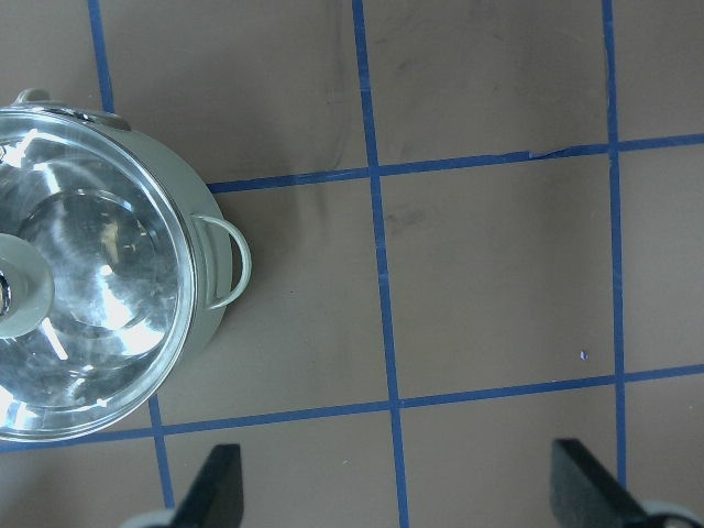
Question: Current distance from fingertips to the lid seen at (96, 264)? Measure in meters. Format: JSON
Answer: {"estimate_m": 0.387}

